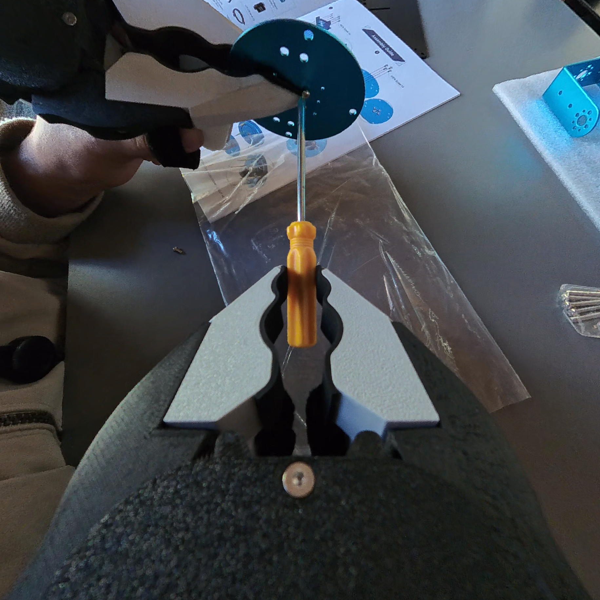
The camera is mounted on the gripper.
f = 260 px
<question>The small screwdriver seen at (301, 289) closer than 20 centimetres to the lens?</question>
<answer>yes</answer>
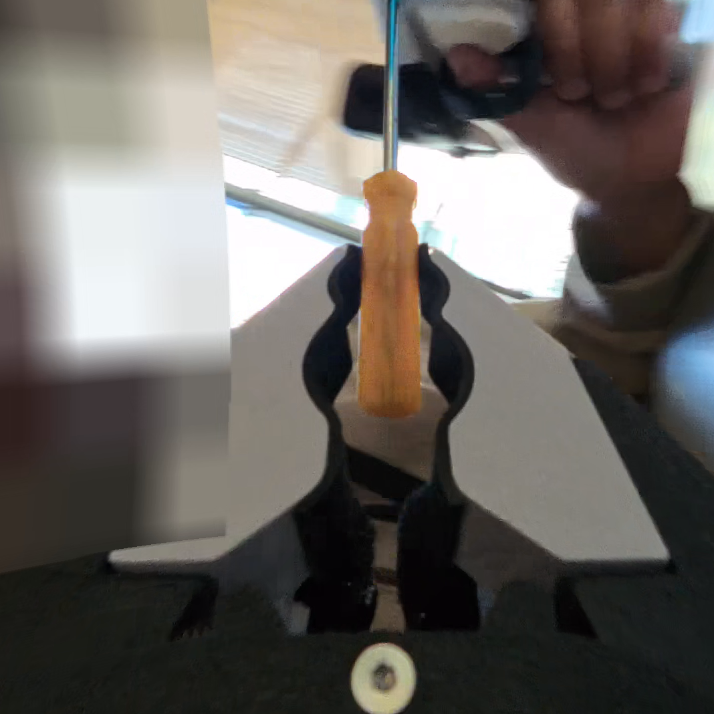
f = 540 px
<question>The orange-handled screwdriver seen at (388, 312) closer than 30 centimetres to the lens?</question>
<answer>yes</answer>
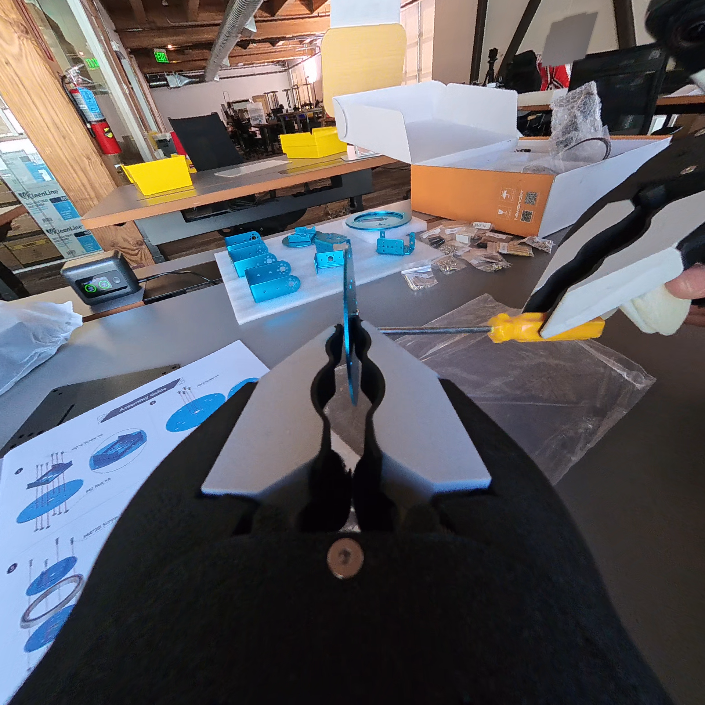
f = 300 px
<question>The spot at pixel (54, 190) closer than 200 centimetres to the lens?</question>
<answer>no</answer>
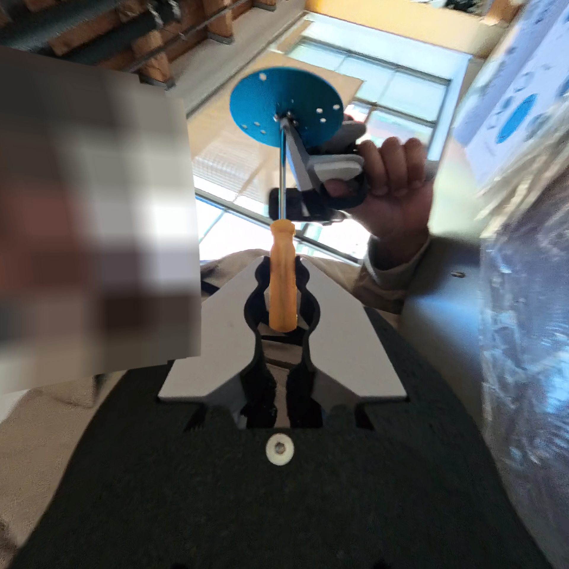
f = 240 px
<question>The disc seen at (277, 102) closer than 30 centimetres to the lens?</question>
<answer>yes</answer>
